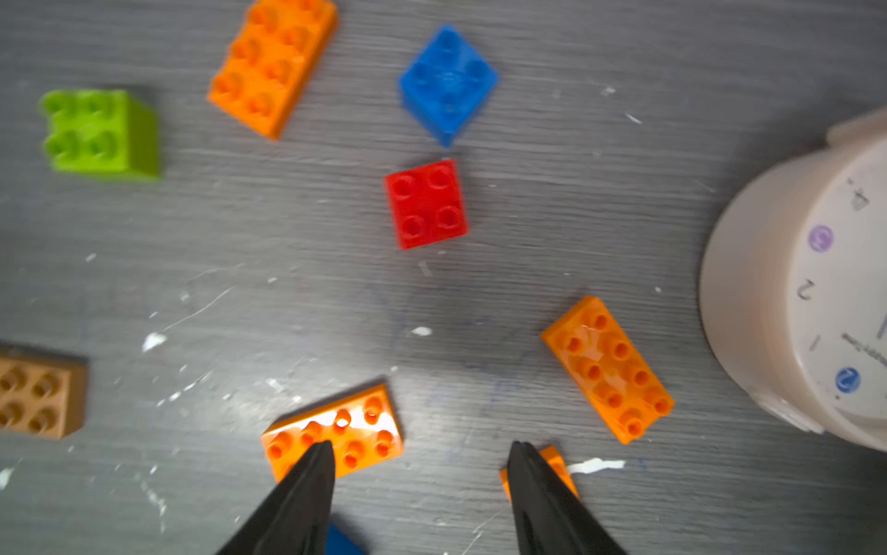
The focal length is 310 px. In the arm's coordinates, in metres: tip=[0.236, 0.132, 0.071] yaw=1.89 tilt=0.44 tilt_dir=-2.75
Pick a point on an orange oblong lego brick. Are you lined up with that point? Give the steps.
Orange oblong lego brick: at (358, 422)
Where the gripper would land: (437, 383)
Gap right in the image ≈ -0.038 m
Gap up in the image ≈ -0.015 m
Image right, in the arm's axes = (cos(yaw), sin(yaw)) = (cos(1.89), sin(1.89)) = (-0.314, 0.949)
Image up, in the arm's axes = (-sin(yaw), cos(yaw)) = (-0.949, -0.314)
Move = gap right · image right + gap up · image up = -0.038 · (-0.314, 0.949) + (-0.015) · (-0.949, -0.314) = (0.026, -0.031) m
New position = tip + move = (0.236, 0.132) + (0.026, -0.031) = (0.262, 0.101) m
Length of the move = √(0.026² + (-0.031)²) = 0.040 m
Lined up (within 0.02 m)? 0.040 ≥ 0.02, so no
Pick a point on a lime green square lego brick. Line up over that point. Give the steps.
Lime green square lego brick: at (103, 143)
Where the gripper would land: (437, 383)
Gap right in the image ≈ -0.145 m
Gap up in the image ≈ 0.102 m
Image right, in the arm's axes = (cos(yaw), sin(yaw)) = (cos(1.89), sin(1.89)) = (-0.314, 0.949)
Image up, in the arm's axes = (-sin(yaw), cos(yaw)) = (-0.949, -0.314)
Move = gap right · image right + gap up · image up = -0.145 · (-0.314, 0.949) + 0.102 · (-0.949, -0.314) = (-0.051, -0.170) m
New position = tip + move = (0.236, 0.132) + (-0.051, -0.170) = (0.185, -0.038) m
Length of the move = √((-0.051)² + (-0.170)²) = 0.177 m
Already lined up (within 0.02 m)? 0.177 ≥ 0.02, so no
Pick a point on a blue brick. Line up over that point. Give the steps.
Blue brick: at (448, 82)
Where the gripper would land: (437, 383)
Gap right in the image ≈ 0.003 m
Gap up in the image ≈ 0.126 m
Image right, in the arm's axes = (cos(yaw), sin(yaw)) = (cos(1.89), sin(1.89)) = (-0.314, 0.949)
Image up, in the arm's axes = (-sin(yaw), cos(yaw)) = (-0.949, -0.314)
Move = gap right · image right + gap up · image up = 0.003 · (-0.314, 0.949) + 0.126 · (-0.949, -0.314) = (-0.121, -0.037) m
New position = tip + move = (0.236, 0.132) + (-0.121, -0.037) = (0.115, 0.095) m
Length of the move = √((-0.121)² + (-0.037)²) = 0.127 m
Already lined up (within 0.02 m)? 0.127 ≥ 0.02, so no
